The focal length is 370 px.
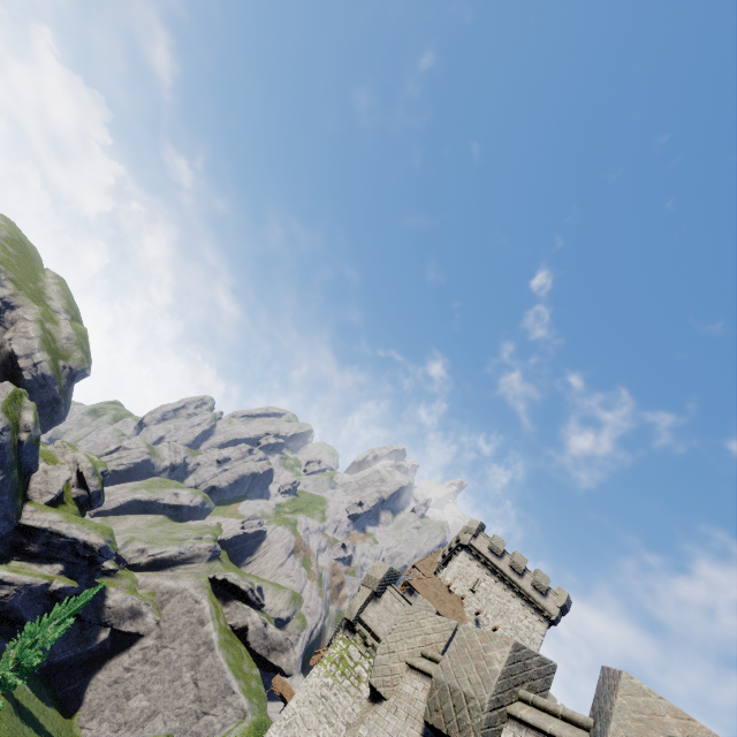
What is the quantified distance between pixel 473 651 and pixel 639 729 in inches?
112

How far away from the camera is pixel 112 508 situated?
247ft

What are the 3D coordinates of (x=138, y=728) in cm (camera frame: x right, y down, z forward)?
(-2691, 4214, 4316)

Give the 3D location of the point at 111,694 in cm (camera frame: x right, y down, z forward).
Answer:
(-3250, 4122, 4653)

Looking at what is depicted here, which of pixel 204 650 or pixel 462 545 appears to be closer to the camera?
pixel 462 545

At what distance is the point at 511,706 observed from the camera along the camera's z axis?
631 cm

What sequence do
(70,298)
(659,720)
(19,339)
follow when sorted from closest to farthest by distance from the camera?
(659,720) < (19,339) < (70,298)

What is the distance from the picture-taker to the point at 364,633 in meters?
21.9

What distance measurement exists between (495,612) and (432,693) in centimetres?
3497

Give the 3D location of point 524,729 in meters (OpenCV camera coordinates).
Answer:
(2.51, 5.82, 5.94)

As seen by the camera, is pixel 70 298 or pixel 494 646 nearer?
pixel 494 646

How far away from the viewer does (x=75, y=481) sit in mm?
52875

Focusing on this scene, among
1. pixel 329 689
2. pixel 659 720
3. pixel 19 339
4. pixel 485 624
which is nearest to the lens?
pixel 659 720

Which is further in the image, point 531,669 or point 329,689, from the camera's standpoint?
point 329,689

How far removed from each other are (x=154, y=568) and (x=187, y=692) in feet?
79.7

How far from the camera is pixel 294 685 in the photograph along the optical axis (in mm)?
63781

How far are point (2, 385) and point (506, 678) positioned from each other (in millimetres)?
57694

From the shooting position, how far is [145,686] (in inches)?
1841

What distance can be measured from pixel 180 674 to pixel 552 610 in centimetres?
4609

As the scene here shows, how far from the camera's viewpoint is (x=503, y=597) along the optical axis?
36.4 m

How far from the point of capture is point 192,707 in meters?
44.2

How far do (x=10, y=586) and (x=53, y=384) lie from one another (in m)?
33.5

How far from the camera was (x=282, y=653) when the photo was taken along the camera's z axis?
5897 cm
